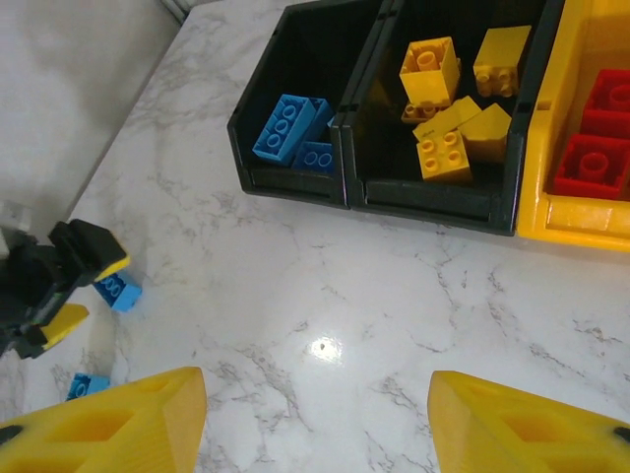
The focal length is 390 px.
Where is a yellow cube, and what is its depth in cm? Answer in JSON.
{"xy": [429, 71], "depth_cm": 28.0}
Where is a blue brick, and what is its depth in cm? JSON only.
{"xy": [287, 125], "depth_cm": 35.7}
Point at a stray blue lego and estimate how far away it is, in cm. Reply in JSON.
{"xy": [119, 290], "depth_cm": 41.7}
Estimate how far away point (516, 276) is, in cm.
25.7
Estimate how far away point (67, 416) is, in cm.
6.8
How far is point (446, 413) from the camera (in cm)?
8.2
